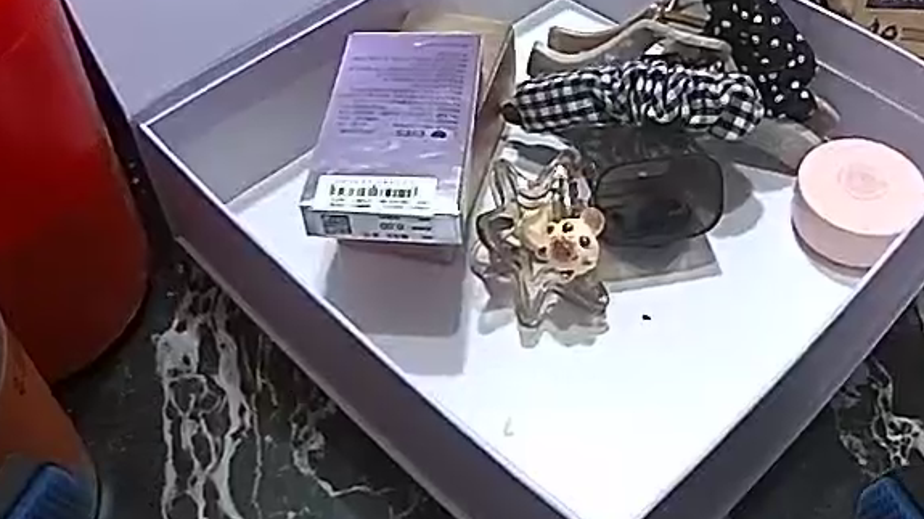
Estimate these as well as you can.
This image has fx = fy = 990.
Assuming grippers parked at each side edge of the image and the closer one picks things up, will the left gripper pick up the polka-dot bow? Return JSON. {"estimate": "no"}
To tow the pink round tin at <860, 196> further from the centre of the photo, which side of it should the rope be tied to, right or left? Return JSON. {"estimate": "right"}
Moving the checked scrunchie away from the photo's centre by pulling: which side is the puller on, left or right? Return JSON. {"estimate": "right"}
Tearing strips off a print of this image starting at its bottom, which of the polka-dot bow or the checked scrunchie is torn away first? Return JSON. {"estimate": "the checked scrunchie"}
